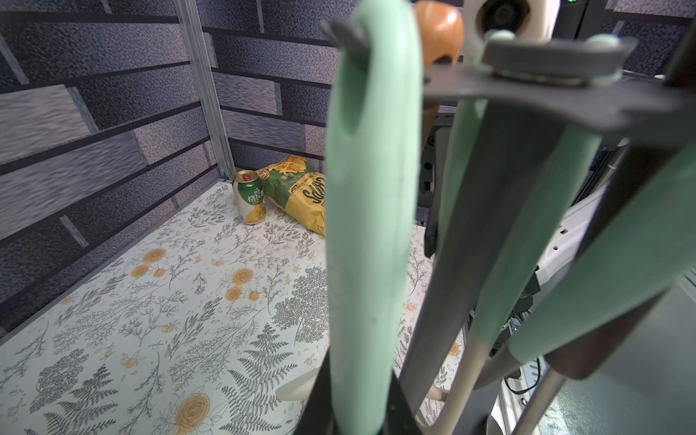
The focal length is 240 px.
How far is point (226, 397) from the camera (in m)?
0.341
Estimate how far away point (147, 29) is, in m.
0.530
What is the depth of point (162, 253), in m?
0.528
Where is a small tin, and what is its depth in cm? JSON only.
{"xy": [250, 204], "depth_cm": 57.8}
